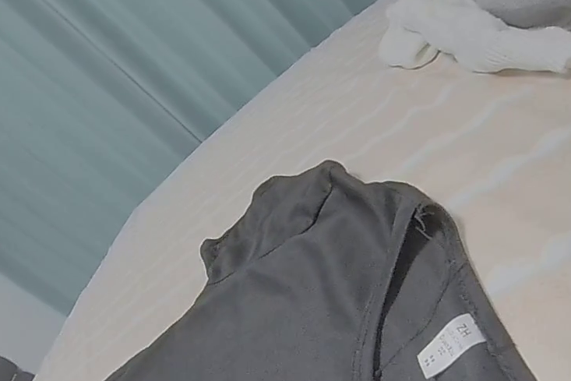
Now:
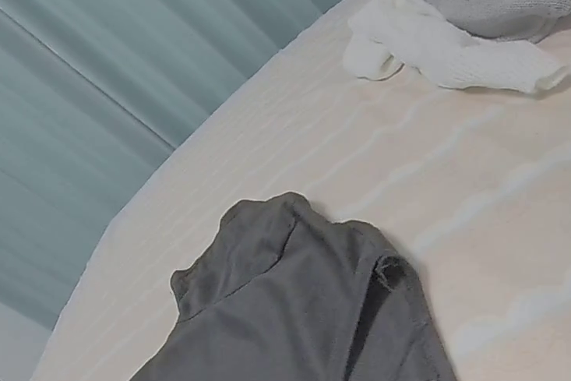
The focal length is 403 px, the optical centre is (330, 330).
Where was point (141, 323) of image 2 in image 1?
[167, 293]
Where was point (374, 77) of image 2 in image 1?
[409, 65]
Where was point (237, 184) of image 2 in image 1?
[270, 163]
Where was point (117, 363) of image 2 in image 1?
[139, 331]
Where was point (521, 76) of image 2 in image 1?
[552, 57]
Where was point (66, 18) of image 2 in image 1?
[102, 7]
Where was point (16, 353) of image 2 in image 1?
[31, 335]
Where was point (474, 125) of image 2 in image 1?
[507, 101]
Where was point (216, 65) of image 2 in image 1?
[246, 62]
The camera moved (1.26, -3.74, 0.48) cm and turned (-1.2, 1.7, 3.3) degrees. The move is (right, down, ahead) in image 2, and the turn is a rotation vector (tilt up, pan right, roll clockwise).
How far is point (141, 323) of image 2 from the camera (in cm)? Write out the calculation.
Match in image 1: (167, 293)
Lens distortion: too large to triangulate
Estimated depth ≈ 50.5 cm
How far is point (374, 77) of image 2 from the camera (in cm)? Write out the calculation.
Match in image 1: (409, 65)
Lens distortion: too large to triangulate
Estimated depth ≈ 39.9 cm
